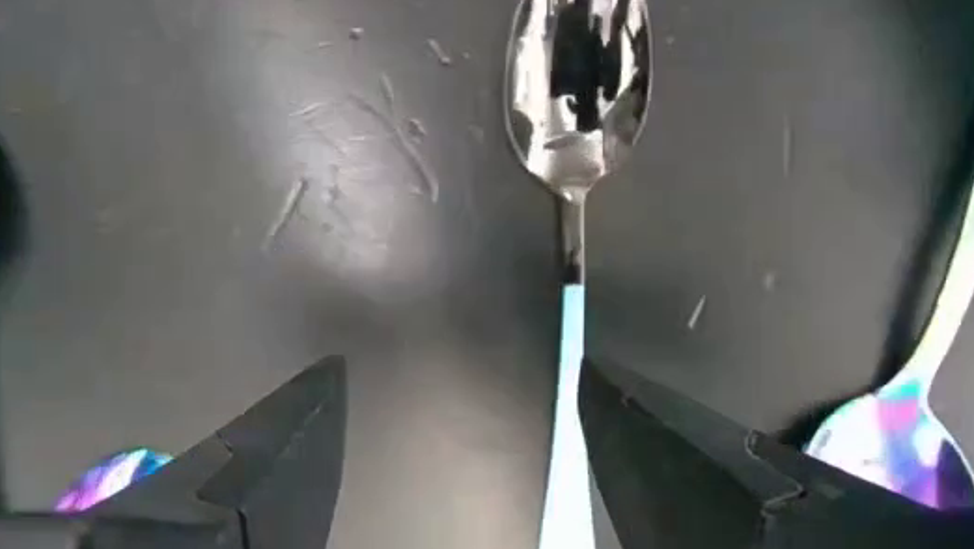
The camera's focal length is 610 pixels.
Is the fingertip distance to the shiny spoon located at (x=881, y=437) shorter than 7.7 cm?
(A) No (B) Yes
(A) No
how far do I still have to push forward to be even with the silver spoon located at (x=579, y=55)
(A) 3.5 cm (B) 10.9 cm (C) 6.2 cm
(C) 6.2 cm
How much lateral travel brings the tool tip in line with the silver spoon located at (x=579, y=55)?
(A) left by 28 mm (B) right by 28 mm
(B) right by 28 mm
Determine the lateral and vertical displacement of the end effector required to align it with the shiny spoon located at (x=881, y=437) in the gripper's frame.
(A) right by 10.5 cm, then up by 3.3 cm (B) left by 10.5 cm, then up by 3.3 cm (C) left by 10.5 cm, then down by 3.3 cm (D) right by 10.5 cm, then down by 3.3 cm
(D) right by 10.5 cm, then down by 3.3 cm
